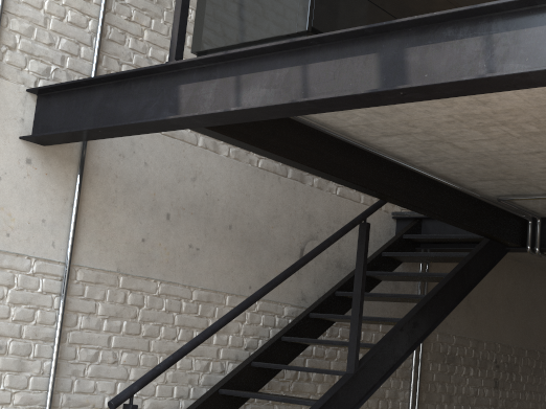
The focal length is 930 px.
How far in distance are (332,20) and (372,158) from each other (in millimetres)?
1316

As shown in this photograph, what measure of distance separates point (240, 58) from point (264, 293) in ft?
3.83

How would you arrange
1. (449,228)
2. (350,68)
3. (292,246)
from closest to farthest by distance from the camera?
(350,68) → (292,246) → (449,228)

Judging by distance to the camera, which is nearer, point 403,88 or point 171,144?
point 403,88

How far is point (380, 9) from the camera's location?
3.80m

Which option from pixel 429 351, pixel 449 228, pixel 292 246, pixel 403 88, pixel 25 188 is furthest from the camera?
pixel 429 351

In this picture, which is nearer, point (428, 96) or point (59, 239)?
point (428, 96)

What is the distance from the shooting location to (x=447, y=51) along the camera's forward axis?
2981 millimetres

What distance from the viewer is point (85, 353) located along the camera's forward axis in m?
4.58

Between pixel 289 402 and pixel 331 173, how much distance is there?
119 cm

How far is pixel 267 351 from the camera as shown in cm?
530

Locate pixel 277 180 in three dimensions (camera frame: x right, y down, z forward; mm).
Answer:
(29, -149, 5771)

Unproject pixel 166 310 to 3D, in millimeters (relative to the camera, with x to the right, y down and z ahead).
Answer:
(-576, 574, 5012)

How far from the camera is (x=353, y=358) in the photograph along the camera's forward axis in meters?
4.75

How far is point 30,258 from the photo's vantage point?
14.3ft

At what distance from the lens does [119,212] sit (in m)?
4.77

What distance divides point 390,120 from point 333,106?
976 millimetres

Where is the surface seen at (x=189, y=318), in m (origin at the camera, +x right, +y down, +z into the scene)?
(-0.46, 0.64, 5.14)

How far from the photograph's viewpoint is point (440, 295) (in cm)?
546

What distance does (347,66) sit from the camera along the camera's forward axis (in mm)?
3229

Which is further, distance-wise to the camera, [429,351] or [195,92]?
[429,351]

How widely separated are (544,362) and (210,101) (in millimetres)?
6125

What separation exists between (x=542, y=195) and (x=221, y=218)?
1.86m
